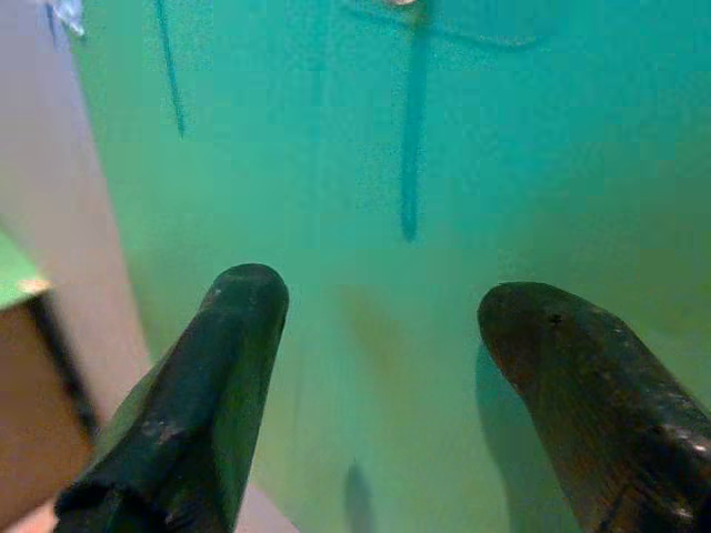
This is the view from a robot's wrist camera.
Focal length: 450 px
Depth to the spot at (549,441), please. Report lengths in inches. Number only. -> 3.1
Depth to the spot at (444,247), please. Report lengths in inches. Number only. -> 4.6
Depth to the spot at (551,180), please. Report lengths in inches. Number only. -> 3.6
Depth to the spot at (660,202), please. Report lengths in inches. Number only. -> 3.1
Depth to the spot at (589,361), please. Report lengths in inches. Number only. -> 2.7
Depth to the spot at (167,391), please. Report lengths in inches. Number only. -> 2.3
